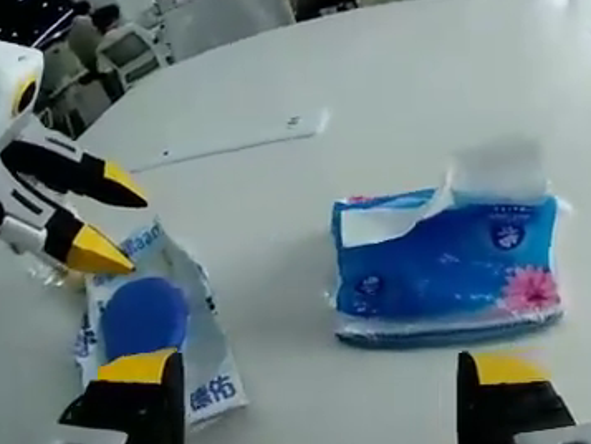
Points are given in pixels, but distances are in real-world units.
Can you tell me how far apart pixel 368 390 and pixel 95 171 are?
25.7 centimetres

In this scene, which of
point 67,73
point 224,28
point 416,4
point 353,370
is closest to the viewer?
point 353,370

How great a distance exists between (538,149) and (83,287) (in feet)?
1.406

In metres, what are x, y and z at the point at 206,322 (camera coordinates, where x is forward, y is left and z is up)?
(0.232, 0.062, -0.070)

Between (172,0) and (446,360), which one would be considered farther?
(172,0)

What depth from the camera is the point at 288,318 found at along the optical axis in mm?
232

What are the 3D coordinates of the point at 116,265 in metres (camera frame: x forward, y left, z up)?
(0.221, 0.125, -0.032)

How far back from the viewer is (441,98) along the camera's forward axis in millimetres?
359

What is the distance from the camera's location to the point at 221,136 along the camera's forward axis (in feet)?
1.526

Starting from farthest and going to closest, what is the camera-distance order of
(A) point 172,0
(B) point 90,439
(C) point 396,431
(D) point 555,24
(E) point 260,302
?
(A) point 172,0 → (D) point 555,24 → (E) point 260,302 → (C) point 396,431 → (B) point 90,439

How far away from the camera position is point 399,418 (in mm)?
161

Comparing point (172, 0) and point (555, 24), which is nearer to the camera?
point (555, 24)

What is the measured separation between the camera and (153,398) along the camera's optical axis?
0.077m

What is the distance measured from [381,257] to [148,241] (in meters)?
0.222

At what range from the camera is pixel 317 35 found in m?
0.706

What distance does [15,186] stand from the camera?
0.570 feet

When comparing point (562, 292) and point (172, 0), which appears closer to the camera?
point (562, 292)

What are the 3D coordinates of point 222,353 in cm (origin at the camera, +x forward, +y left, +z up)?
(21.1, 4.7, -8.5)

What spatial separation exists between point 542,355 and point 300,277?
0.565 feet

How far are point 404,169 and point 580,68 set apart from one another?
322 millimetres

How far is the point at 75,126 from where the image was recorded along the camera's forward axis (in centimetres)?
374.8

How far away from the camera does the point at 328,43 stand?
63.1cm

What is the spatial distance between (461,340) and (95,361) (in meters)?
0.261
